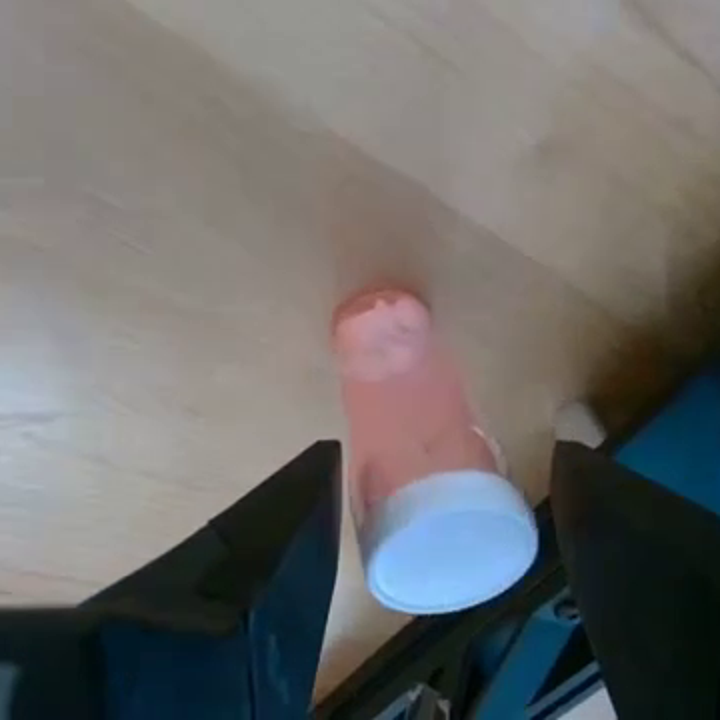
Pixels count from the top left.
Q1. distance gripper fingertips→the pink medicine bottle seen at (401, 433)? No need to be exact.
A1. Close to 0.01 m.

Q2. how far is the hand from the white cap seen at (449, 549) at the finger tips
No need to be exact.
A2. I'd put it at 0.02 m.

